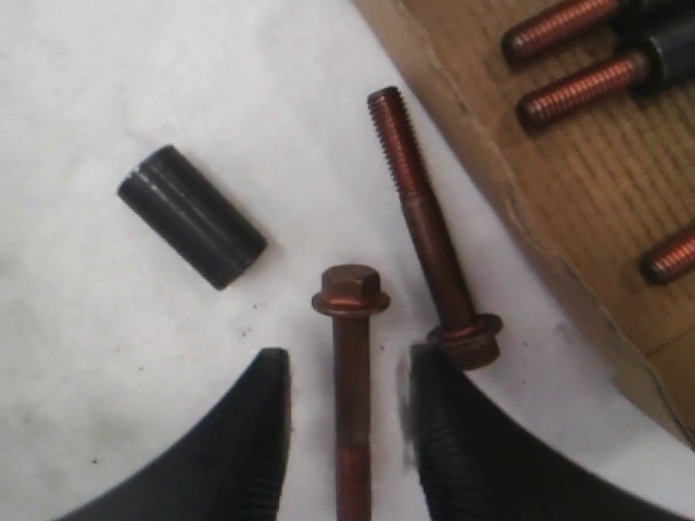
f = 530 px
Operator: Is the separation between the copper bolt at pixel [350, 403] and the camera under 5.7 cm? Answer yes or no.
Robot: No
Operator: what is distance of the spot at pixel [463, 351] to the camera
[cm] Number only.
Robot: 13.5
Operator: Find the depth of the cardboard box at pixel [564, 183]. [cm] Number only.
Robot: 14.5
